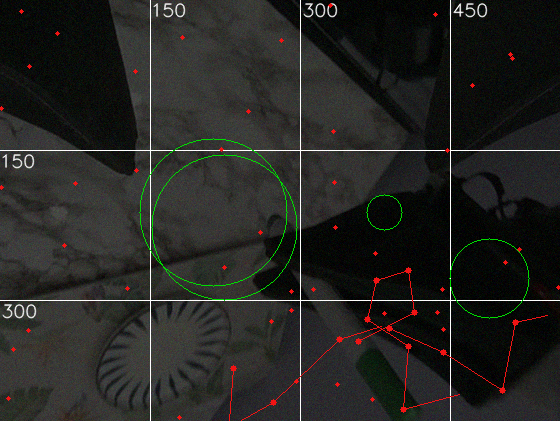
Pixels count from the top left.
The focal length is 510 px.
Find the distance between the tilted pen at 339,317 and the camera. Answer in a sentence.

The depth of the tilted pen at 339,317 is 21.8cm.

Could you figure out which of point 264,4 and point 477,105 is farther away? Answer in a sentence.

Ranking point 264,4 and point 477,105 by depth, the farther comes out as point 264,4.

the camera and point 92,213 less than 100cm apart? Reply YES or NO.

YES

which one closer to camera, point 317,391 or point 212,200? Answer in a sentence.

Of point 212,200 and point 317,391, the one nearer the lens is point 212,200.

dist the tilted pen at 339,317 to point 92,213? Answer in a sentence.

The actual distance between the tilted pen at 339,317 and point 92,213 is close to 40.8cm.

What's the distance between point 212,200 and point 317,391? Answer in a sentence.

Point 212,200 and point 317,391 sit about 38.1cm from each other.

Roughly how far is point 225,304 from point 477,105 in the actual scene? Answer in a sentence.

Point 477,105 lies at a distance from point 225,304 of about 66.5cm.

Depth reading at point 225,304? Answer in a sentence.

The distance from the camera to point 225,304 is 74.7cm.

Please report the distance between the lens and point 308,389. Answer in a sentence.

Seen from the camera, point 308,389 lies at a depth of 82.5cm.

